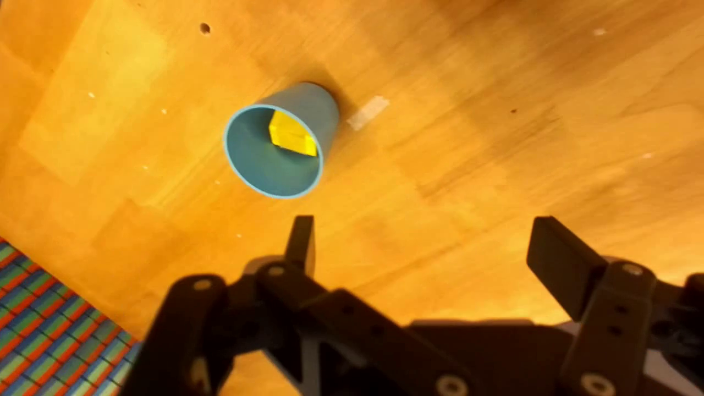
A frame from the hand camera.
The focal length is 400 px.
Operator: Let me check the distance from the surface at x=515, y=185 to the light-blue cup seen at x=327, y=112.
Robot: I'd say 17.9 centimetres.
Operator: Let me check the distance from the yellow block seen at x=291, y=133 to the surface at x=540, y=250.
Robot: I'd say 24.3 centimetres.
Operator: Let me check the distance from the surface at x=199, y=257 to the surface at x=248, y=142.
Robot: I'd say 24.6 centimetres.
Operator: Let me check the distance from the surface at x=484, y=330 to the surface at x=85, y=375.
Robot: I'd say 79.9 centimetres.
